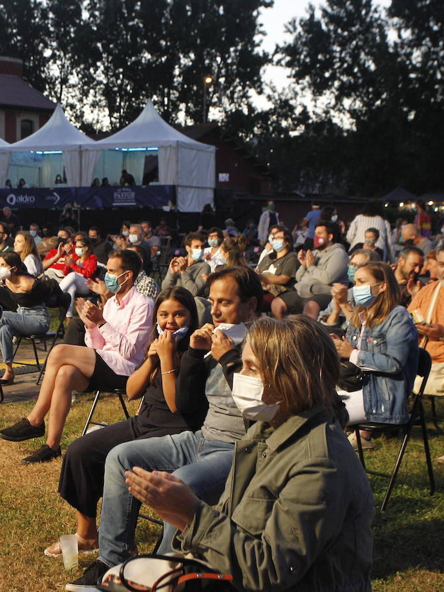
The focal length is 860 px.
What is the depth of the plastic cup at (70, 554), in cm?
425.8
